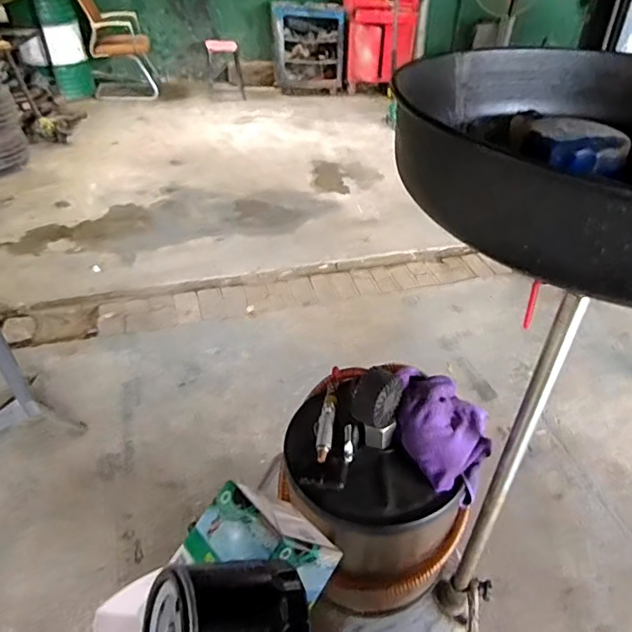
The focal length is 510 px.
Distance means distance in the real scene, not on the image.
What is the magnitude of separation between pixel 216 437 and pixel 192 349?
552 mm

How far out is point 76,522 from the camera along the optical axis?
1.81 metres

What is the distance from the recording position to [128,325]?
8.796 feet

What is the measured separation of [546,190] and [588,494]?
196.3 cm

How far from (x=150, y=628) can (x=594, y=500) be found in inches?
77.30

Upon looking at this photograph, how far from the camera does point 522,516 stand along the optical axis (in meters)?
1.69

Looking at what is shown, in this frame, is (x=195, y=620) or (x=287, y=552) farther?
(x=287, y=552)

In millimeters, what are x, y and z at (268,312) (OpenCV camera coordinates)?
(-241, -14, 2733)

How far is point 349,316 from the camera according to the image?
2.71 m

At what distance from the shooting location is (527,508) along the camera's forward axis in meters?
1.72

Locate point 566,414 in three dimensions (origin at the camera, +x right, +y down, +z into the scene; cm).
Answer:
(108.5, 42.6, 209.8)

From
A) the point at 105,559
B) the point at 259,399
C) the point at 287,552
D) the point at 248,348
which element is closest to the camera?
the point at 287,552

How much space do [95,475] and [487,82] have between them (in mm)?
1889

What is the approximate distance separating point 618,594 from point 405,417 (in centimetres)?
147.0

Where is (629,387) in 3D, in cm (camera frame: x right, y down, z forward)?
(149.1, 34.1, 227.6)

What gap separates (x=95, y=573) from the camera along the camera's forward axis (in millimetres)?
1711

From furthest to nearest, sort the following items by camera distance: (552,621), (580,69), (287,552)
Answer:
(552,621)
(580,69)
(287,552)

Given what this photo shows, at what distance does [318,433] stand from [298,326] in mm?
1967

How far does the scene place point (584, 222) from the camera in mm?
257

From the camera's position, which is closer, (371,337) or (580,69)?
(580,69)

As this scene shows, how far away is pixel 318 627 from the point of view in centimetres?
78.6

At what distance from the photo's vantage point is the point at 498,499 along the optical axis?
2.208ft

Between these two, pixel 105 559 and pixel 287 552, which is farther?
pixel 105 559
